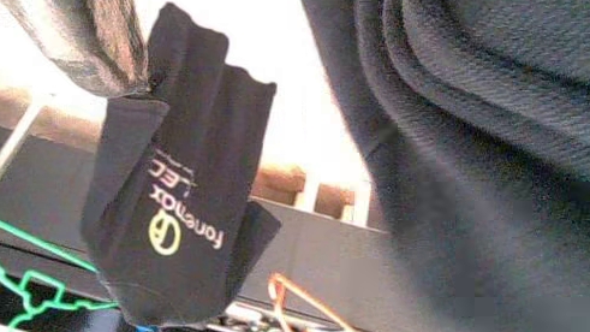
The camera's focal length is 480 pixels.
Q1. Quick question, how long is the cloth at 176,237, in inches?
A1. approximately 22.2 inches

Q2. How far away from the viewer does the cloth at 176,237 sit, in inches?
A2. approximately 33.8 inches

